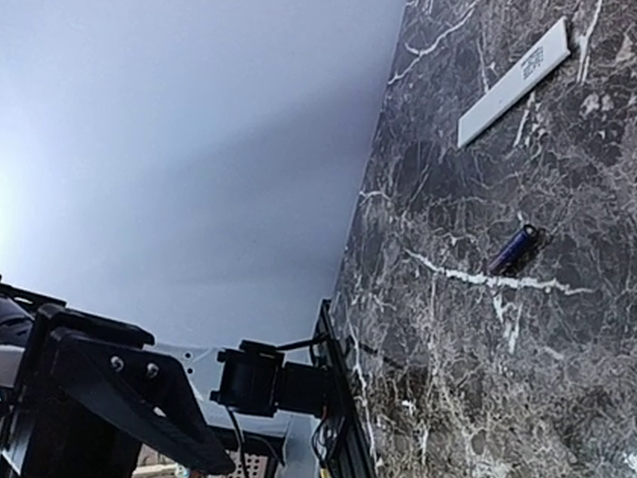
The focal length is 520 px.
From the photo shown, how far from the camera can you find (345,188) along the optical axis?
2.541ft

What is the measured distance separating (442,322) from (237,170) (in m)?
0.464

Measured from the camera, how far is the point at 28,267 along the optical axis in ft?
2.512

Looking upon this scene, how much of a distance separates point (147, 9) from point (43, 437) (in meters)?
0.672

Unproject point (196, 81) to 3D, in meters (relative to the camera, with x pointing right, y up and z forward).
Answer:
(-0.177, 0.231, 0.722)

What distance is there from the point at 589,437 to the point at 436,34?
45.0 centimetres

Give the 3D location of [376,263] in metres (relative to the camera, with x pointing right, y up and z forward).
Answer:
(0.066, -0.027, 0.583)

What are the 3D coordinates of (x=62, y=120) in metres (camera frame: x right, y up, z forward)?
(-0.389, 0.183, 0.716)

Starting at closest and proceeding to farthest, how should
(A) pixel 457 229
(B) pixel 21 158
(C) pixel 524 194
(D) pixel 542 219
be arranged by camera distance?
(D) pixel 542 219 → (C) pixel 524 194 → (A) pixel 457 229 → (B) pixel 21 158

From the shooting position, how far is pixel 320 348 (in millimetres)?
728

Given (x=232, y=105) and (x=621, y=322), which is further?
(x=232, y=105)

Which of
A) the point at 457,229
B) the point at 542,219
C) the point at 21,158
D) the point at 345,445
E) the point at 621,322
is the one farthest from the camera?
the point at 21,158

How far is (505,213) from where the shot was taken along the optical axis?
0.318 m

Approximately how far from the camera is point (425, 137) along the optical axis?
508 millimetres

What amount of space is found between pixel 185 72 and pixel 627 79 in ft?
2.073

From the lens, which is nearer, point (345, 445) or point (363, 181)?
point (345, 445)

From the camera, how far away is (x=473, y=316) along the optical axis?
1.086 feet

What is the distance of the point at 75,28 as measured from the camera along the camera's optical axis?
0.684 metres

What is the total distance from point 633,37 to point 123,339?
0.287 m

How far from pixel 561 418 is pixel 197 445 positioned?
0.164m

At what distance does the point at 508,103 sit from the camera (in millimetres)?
329

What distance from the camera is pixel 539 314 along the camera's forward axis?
0.844 ft
